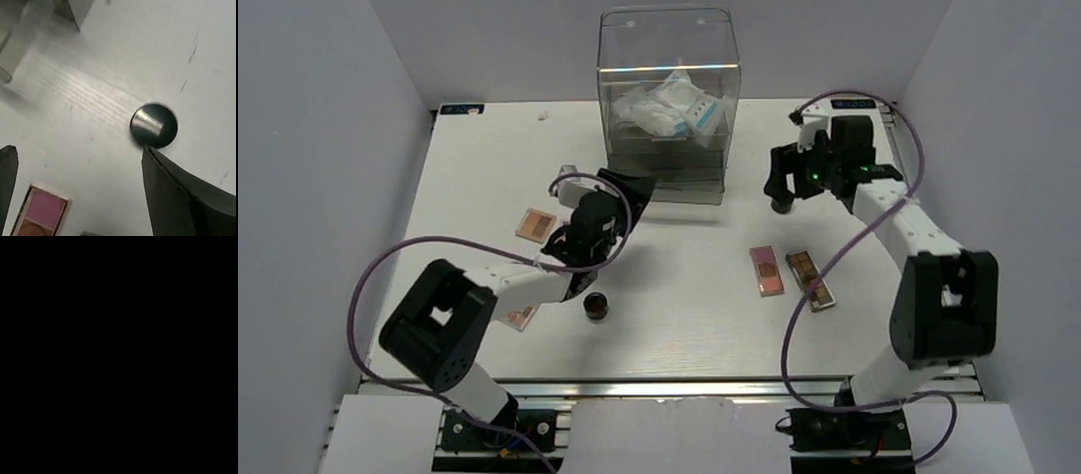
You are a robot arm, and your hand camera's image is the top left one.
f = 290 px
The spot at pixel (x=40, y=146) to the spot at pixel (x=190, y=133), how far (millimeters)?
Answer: 162 millimeters
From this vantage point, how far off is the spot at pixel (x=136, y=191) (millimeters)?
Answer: 302 millimeters
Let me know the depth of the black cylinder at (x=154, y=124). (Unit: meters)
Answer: 0.297 meters
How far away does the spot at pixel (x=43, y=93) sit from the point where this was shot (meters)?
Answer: 0.313 meters
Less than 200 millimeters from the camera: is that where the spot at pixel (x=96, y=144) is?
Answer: no
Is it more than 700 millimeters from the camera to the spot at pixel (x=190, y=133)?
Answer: no
